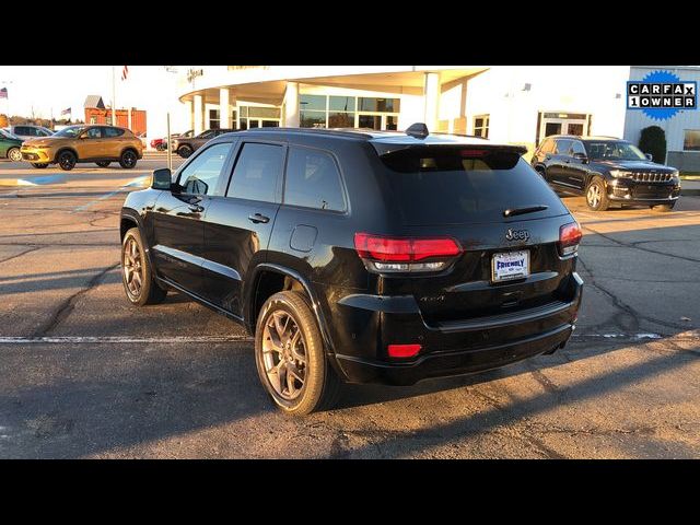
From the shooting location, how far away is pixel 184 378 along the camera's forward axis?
14.4ft

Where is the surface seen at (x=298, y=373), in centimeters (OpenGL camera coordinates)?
(-33, -70, -388)

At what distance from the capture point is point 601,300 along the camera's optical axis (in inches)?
266

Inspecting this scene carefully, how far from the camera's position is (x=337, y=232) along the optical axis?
348cm

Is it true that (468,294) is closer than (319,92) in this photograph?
Yes

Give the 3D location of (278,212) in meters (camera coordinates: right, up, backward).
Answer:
(-0.47, 0.33, -4.00)

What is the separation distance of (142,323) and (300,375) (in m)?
2.40

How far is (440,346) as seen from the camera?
3.36m

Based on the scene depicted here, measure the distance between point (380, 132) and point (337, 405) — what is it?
72.3 inches

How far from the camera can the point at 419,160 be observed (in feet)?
11.9

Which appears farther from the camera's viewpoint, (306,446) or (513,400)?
(513,400)

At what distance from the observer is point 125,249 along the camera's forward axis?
6.30m

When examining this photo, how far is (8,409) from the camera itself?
3.83 meters

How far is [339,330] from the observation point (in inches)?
134

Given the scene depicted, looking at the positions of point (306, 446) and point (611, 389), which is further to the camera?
point (611, 389)

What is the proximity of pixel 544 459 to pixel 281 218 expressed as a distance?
83.4 inches

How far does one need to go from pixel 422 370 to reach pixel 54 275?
18.3 ft

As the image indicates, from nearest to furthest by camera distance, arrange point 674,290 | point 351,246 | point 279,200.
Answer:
point 351,246
point 279,200
point 674,290

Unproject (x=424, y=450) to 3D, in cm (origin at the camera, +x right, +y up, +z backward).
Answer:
(42, -106, -346)

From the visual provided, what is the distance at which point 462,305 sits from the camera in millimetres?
3434

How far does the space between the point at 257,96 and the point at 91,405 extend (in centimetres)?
4619

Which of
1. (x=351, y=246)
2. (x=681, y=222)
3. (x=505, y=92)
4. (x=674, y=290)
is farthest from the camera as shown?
(x=505, y=92)

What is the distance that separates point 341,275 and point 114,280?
4668mm
